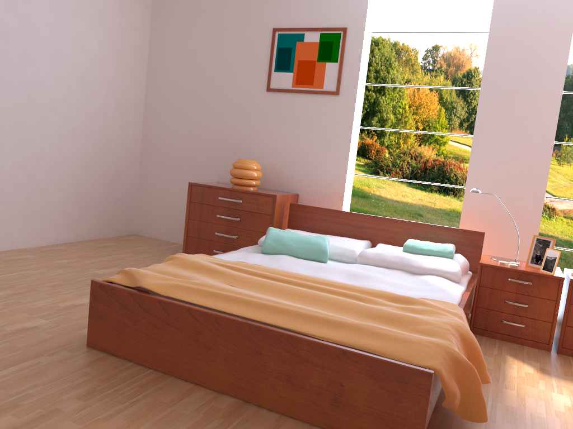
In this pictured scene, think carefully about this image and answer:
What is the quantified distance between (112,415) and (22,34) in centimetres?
300

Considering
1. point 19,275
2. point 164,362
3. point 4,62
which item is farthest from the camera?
point 4,62

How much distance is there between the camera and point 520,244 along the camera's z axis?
3.42 meters

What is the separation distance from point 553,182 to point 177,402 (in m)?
4.68

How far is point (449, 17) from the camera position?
18.0 ft

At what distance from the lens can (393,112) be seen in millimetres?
5746

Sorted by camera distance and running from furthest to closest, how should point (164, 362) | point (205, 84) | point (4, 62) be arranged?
point (205, 84) → point (4, 62) → point (164, 362)

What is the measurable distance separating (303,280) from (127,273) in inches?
31.2

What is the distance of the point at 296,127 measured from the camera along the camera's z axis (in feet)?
13.4

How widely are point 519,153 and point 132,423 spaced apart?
117 inches

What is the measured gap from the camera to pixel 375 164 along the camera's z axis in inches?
230

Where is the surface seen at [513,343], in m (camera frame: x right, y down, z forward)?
(1.29, 0.74, 2.82)

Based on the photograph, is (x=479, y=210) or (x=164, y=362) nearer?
(x=164, y=362)

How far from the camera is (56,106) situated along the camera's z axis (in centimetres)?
385

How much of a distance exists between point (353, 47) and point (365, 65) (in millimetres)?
171

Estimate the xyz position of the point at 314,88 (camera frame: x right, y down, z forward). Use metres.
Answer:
(0.23, -1.01, 3.99)

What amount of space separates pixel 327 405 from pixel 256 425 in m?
0.25

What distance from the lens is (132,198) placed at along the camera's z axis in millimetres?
4778

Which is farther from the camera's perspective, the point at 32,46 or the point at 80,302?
the point at 32,46

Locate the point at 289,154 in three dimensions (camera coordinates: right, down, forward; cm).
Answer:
(2, -50, 412)

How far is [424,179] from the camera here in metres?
5.69

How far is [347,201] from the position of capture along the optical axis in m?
4.04

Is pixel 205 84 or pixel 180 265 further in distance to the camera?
pixel 205 84
